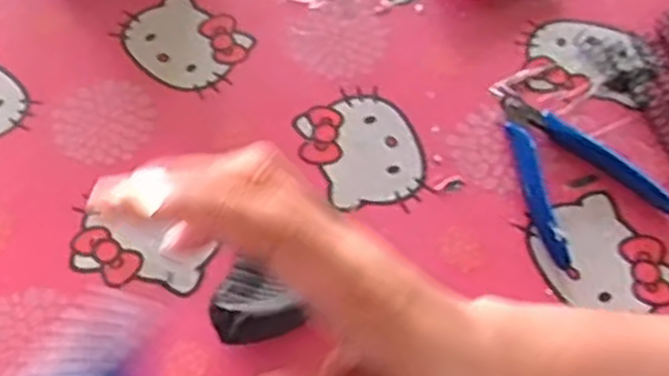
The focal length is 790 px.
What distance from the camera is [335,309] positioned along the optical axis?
0.224m

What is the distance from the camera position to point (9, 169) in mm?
469

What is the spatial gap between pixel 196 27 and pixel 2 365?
0.262 meters

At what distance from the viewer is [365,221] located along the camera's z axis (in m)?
0.495

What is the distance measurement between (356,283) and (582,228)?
316mm

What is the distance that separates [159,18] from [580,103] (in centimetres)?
28.6

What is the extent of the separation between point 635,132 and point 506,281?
13.8 centimetres

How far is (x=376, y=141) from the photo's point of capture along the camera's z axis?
517mm

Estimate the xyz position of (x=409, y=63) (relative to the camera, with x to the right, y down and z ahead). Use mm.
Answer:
(48, -84, 548)

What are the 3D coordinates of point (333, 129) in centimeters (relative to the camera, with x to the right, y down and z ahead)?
(-0.2, -3.8, 51.5)

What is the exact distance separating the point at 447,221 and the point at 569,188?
0.082 m

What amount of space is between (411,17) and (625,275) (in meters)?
0.214

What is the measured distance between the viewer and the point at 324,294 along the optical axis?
0.221m

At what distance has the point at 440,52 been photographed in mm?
557

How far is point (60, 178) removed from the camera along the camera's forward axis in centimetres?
47.1

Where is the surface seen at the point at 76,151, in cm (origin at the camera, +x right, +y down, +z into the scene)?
(-16.5, -2.3, 48.2)

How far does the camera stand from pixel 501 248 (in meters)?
0.498

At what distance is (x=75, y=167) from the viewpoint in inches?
18.77
